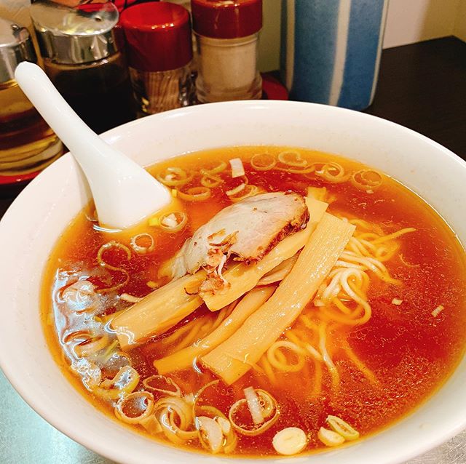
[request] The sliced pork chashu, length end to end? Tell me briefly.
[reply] 6 cm.
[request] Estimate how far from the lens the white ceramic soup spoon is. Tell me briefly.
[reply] Around 38 cm.
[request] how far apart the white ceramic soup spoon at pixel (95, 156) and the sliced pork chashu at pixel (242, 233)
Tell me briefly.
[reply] Best guess: 9 cm.
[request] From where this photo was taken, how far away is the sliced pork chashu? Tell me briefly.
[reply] I'd estimate 34 cm.
